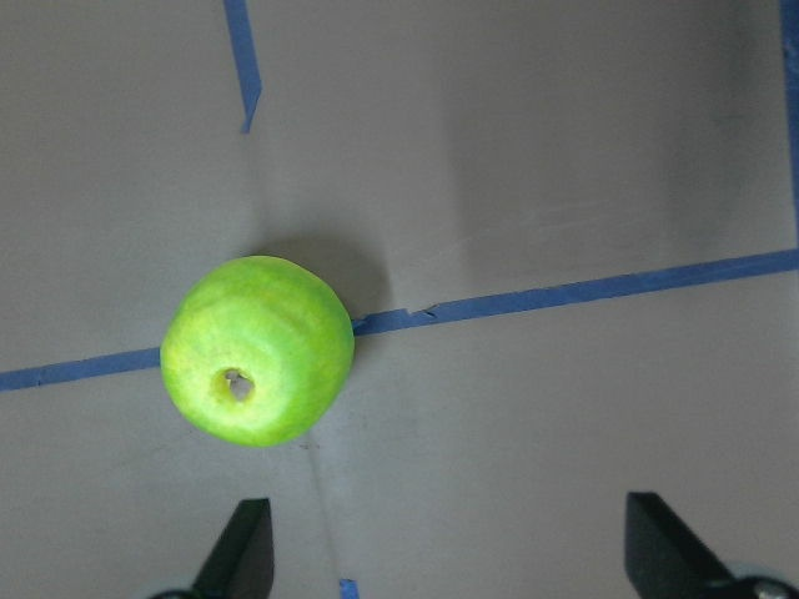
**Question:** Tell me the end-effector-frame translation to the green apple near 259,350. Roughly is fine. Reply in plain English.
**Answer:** It's 7 centimetres to the left, 3 centimetres up and 7 centimetres forward.

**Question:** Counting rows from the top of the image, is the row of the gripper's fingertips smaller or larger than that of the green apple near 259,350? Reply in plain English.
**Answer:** The row number is larger for the gripper's fingertips.

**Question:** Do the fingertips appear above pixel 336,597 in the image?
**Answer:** Yes.

